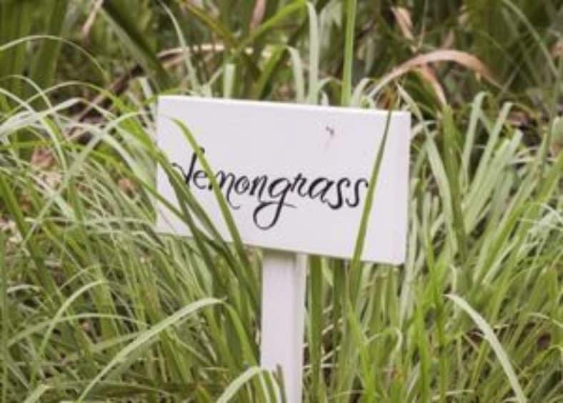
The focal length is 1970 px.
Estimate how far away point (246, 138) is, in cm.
197.9
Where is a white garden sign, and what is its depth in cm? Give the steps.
Location: (290, 194)
Edge pixels: (219, 100), (337, 256)
Size in pixels = √((337 − 219)² + (256 − 100)²) = 196 px
True size ≈ 19.5 cm
Depth = focal length × true size / size in pixels = 1970 × 19.5 / 196 = 196.0 cm
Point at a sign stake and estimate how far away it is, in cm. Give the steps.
Location: (284, 317)
Edge pixels: (281, 251), (289, 401)
Size in pixels = √((289 − 281)² + (401 − 251)²) = 150 px
True size ≈ 15.1 cm
Depth = focal length × true size / size in pixels = 1970 × 15.1 / 150 = 198.3 cm
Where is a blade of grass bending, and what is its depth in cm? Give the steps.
Location: (369, 198)
Edge pixels: (354, 269), (391, 109)
Size in pixels = √((391 − 354)² + (269 − 109)²) = 164 px
True size ≈ 15.9 cm
Depth = focal length × true size / size in pixels = 1970 × 15.9 / 164 = 191.0 cm
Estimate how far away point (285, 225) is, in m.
1.965
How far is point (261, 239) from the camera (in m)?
1.983
